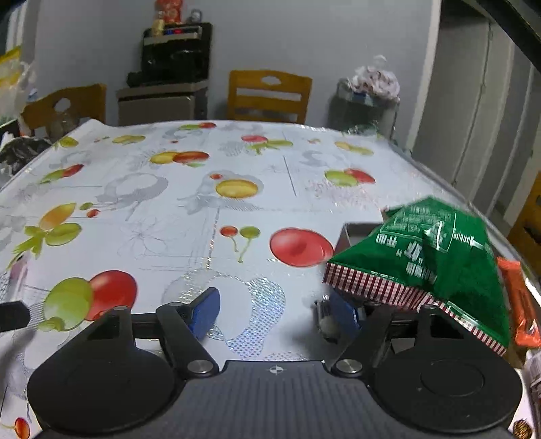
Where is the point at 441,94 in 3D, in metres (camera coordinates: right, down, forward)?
(1.671, -1.395, 1.866)

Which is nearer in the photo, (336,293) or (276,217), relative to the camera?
(336,293)

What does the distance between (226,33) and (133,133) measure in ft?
3.35

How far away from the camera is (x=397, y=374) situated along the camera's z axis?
4.6cm

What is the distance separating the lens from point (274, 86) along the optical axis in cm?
115.3

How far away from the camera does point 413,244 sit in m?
0.11

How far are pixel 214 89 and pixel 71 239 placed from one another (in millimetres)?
1333

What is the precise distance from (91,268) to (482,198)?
105.28 inches

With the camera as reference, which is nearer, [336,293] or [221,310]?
[336,293]

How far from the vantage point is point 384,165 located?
17.85 inches

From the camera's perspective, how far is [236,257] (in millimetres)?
214

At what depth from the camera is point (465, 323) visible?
9.1 centimetres

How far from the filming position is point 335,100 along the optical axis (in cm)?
131.1

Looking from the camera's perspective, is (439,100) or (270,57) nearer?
(270,57)

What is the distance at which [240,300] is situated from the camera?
178 mm

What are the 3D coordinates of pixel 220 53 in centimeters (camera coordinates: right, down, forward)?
(-31.2, -98.8, 112.2)

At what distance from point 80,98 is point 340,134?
78.8 cm
